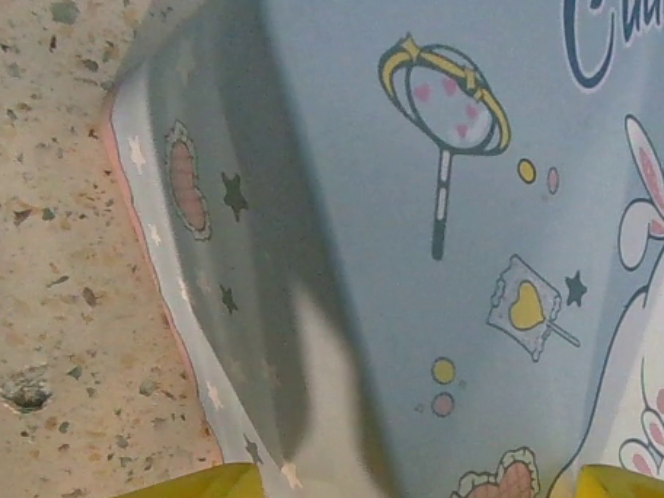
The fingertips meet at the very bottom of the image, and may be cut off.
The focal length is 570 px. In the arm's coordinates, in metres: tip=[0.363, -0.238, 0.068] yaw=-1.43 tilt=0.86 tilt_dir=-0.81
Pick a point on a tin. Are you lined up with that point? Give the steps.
Tin: at (380, 229)
Going straight down, the gripper lands at: (416, 494)
Offset right in the picture ~ -0.021 m
Offset up in the picture ~ 0.041 m
Picture right, in the arm's axes = (cos(yaw), sin(yaw)) = (cos(-1.43), sin(-1.43)) = (0.140, -0.990)
Picture up, in the arm's axes = (-sin(yaw), cos(yaw)) = (0.990, 0.140)
Move = offset right * picture right + offset up * picture up = -0.021 * (0.140, -0.990) + 0.041 * (0.990, 0.140) = (0.038, 0.027) m
Goal = tip + move = (0.363, -0.238) + (0.038, 0.027) = (0.401, -0.211) m
Length of the move = sqrt(0.038**2 + 0.027**2) = 0.047 m
Lined up (within 0.02 m)? 0.047 >= 0.02, so no
